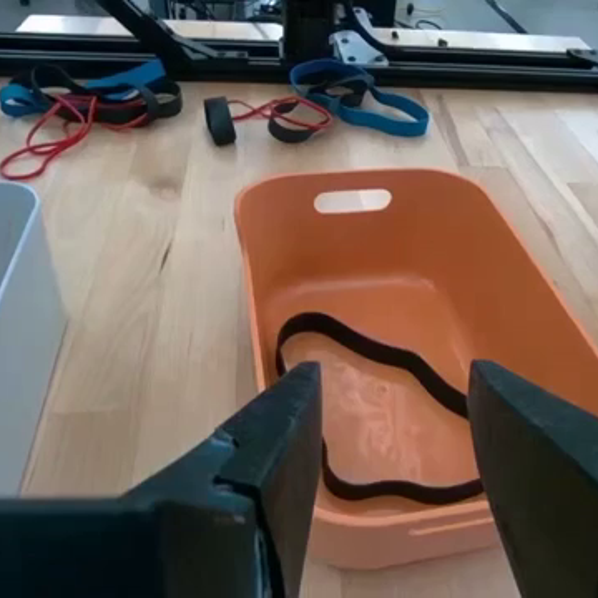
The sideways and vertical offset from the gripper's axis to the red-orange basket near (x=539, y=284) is 8.6cm to the right and 3.1cm down.
